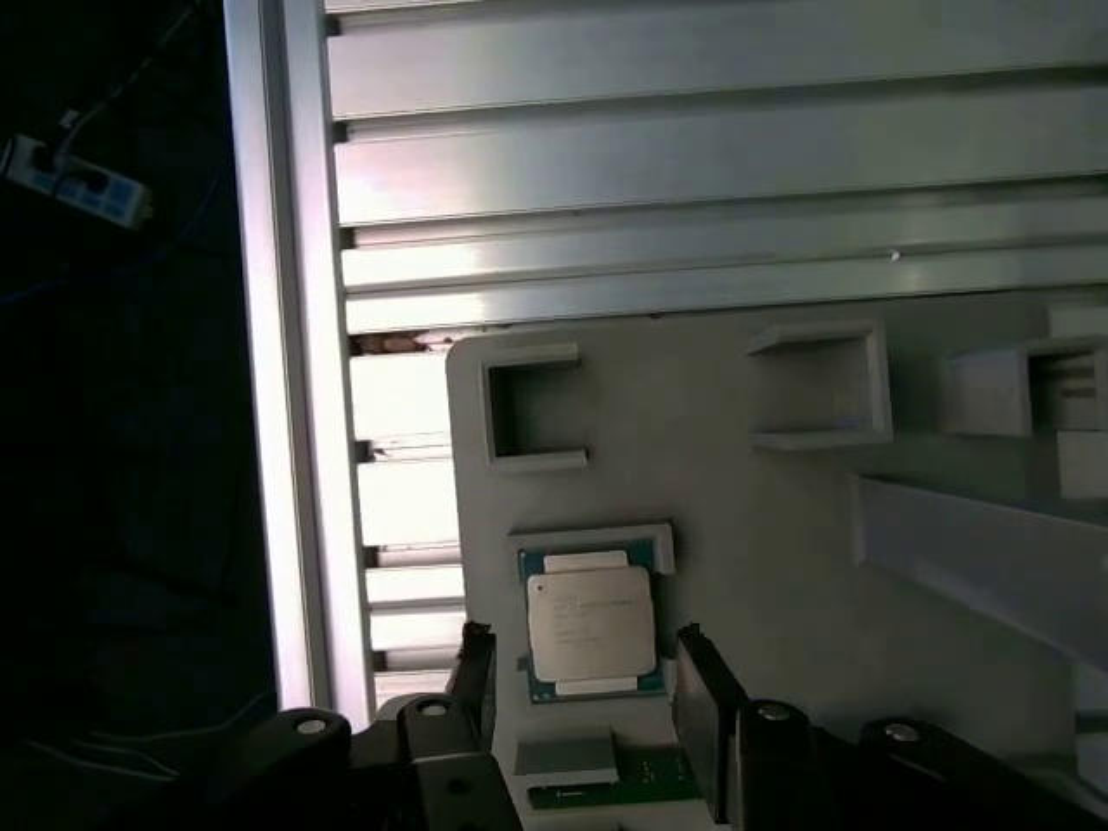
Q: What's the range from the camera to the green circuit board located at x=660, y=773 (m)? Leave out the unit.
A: 0.235
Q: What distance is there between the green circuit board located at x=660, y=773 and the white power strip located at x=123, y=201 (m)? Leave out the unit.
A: 1.210
